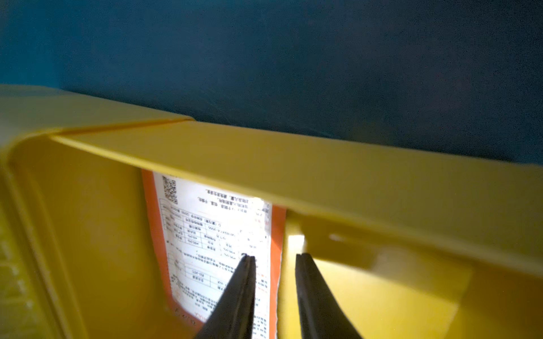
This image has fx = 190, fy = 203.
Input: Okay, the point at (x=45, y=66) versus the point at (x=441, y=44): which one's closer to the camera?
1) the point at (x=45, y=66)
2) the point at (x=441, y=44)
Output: 2
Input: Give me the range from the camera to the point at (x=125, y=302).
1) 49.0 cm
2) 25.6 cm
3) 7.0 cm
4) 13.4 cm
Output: 4
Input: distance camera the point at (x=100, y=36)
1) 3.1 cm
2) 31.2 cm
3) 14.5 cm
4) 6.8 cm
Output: 3
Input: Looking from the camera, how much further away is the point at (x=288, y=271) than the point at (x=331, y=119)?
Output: 2.5 cm
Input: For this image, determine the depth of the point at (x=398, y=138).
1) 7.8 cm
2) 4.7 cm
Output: 1
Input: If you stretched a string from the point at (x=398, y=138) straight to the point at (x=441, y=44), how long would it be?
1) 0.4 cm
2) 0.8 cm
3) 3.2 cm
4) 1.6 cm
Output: 3
